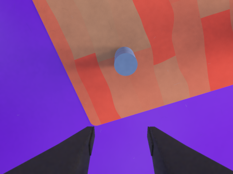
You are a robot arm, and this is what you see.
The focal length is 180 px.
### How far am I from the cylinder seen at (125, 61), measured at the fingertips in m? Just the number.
0.094

